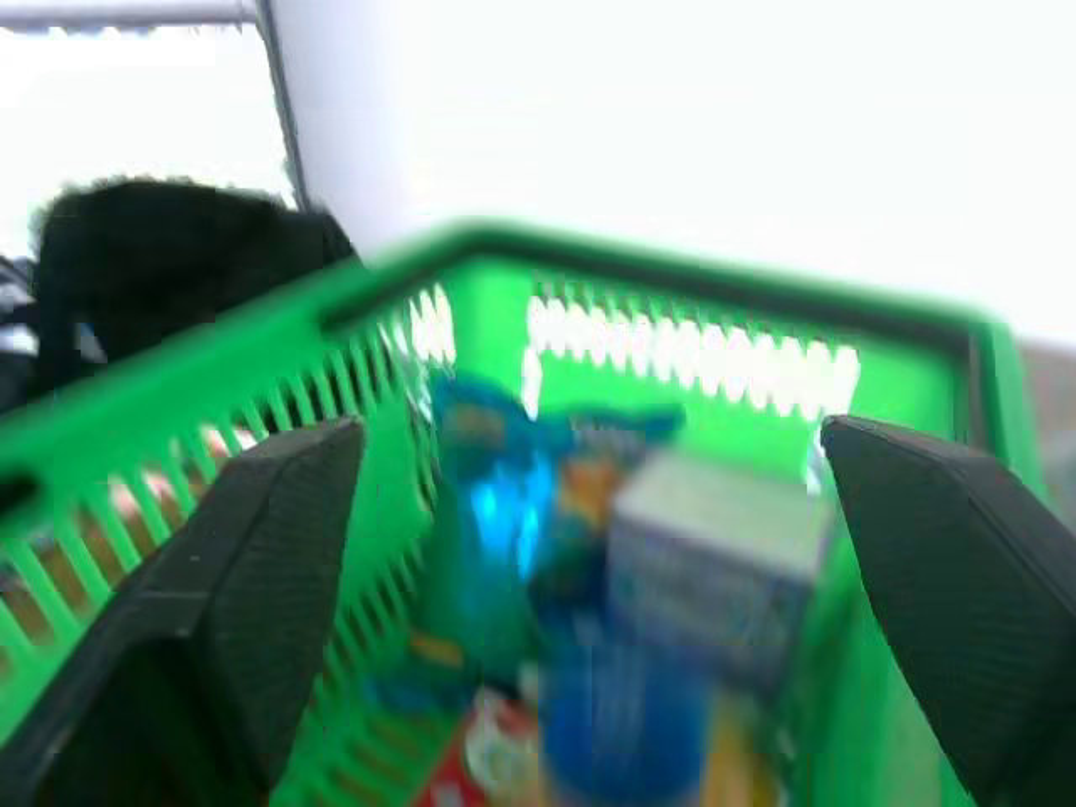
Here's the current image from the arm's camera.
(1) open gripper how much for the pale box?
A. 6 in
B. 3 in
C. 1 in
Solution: B.
